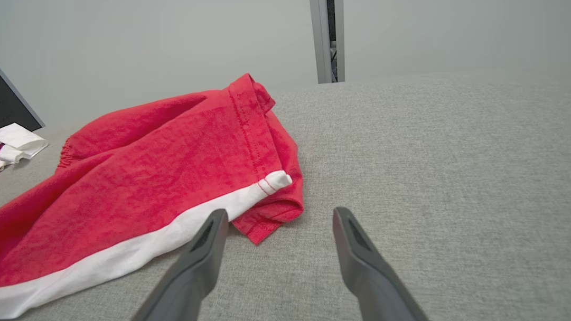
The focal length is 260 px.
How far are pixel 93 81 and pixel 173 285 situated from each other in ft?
3.033

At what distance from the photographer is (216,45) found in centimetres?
66.4

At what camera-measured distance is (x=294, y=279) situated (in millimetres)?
138

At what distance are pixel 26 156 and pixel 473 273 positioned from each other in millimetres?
513

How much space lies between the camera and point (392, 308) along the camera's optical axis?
0.061 m

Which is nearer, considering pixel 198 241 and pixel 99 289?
pixel 198 241

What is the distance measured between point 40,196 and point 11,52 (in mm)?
920

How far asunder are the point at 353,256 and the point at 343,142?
167 millimetres

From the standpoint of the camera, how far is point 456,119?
242 mm

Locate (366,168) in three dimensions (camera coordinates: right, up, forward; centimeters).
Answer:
(6.2, -0.6, 20.3)

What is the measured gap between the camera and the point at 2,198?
0.273 m

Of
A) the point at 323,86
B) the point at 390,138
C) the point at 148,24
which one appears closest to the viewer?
the point at 390,138

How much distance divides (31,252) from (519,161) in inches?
13.59

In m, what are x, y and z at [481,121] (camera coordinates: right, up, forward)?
(0.169, 0.033, 0.233)

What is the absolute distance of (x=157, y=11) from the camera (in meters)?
0.638

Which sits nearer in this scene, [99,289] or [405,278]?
[405,278]

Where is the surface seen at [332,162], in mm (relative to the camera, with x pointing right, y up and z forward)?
(38, -2, 215)

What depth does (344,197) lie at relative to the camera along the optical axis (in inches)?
7.12

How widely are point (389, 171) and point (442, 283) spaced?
88mm

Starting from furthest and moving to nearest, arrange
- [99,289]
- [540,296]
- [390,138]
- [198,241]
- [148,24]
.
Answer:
1. [148,24]
2. [390,138]
3. [99,289]
4. [540,296]
5. [198,241]

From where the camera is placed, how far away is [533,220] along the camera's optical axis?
0.482 feet

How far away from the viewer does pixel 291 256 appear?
5.89 inches
